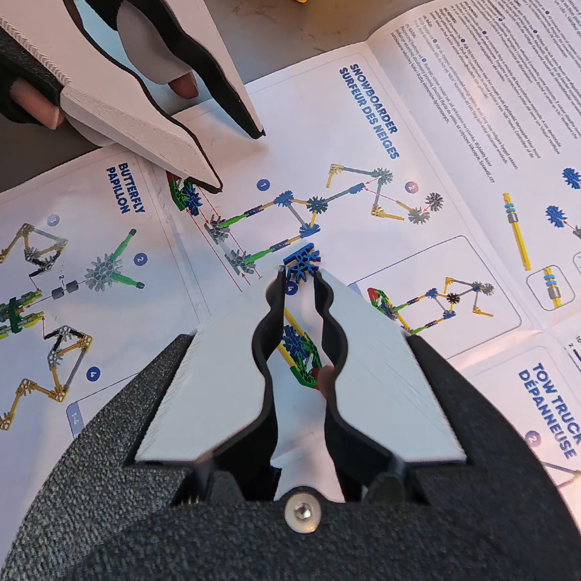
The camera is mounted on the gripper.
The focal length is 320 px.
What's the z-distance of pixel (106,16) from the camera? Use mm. ~160 mm
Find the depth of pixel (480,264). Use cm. ~15.6 cm
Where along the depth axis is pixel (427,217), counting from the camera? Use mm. ~164 mm
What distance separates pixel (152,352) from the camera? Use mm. ~159 mm
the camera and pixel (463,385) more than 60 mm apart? yep
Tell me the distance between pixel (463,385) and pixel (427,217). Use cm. ~10.9 cm
